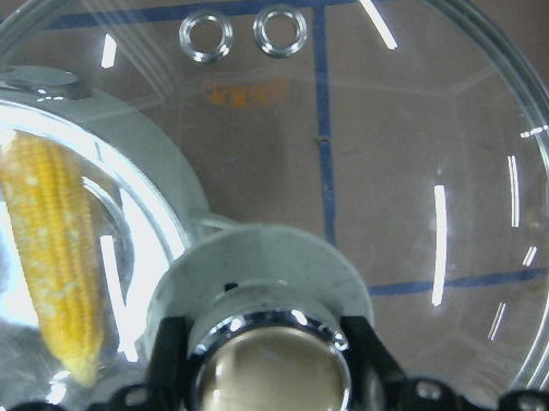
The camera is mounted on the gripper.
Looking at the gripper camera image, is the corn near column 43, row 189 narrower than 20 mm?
No.
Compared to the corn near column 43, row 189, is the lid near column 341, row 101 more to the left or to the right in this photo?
Right.
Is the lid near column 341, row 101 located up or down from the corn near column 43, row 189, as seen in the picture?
Up.
